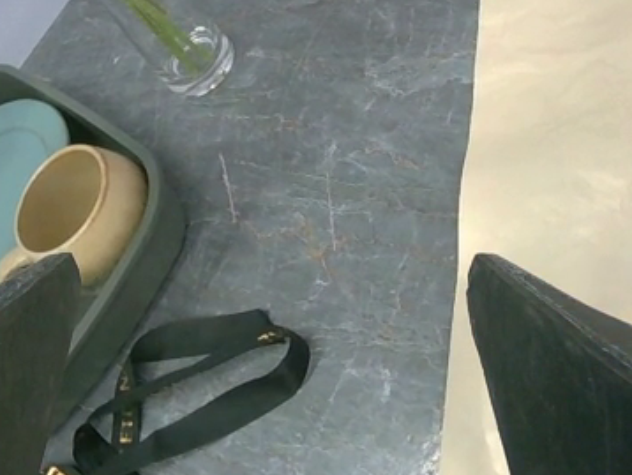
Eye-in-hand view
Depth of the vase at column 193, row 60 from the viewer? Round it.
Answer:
57 centimeters
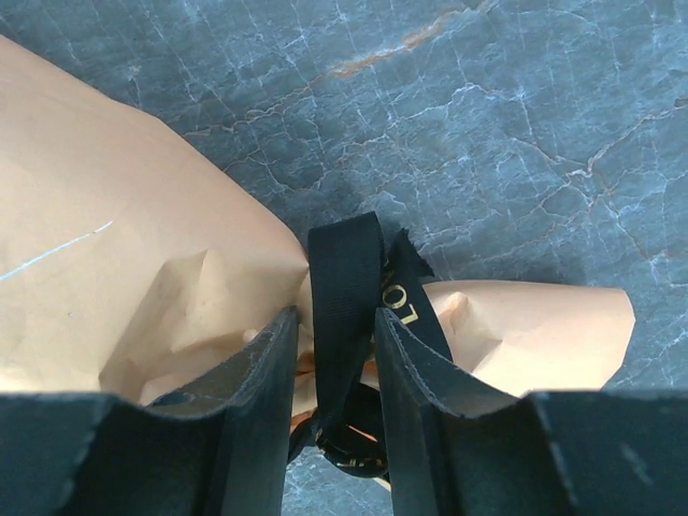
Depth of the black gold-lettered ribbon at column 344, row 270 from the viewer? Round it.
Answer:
15 centimeters
